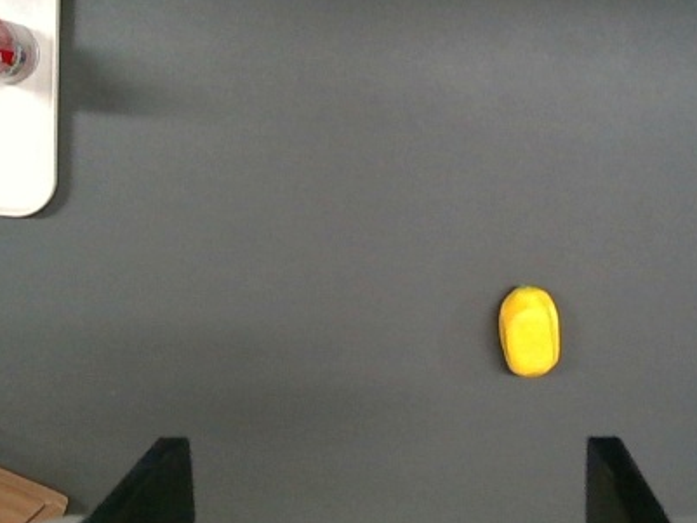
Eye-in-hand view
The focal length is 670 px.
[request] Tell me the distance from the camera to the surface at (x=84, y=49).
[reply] 599 millimeters
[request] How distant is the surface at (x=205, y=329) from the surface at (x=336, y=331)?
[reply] 119 millimeters
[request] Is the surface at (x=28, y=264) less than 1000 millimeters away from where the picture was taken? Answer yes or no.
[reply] yes
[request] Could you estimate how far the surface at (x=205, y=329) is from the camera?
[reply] 632 millimeters
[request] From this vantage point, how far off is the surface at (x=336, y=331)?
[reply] 621 millimeters
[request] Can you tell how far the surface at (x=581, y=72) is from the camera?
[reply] 561 millimeters
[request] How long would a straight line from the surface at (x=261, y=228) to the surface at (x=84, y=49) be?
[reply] 218 millimeters
